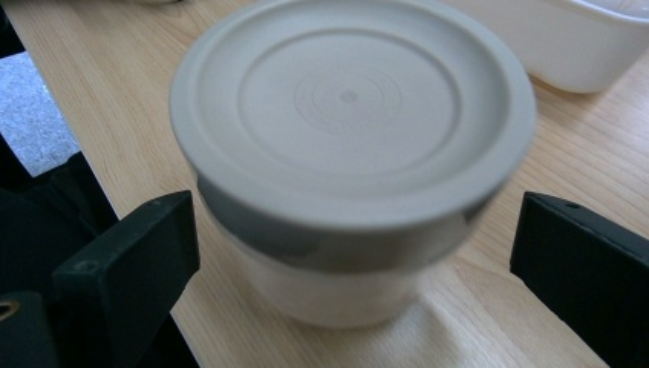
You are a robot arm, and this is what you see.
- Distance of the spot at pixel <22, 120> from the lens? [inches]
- 39.1 in.
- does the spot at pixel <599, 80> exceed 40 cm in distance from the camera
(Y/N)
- N.
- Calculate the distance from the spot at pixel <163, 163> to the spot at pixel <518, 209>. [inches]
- 6.9 in.
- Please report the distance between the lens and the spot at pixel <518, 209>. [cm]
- 15.3 cm.
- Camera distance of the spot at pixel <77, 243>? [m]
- 0.226 m.
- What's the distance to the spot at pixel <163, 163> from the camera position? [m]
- 0.171 m.
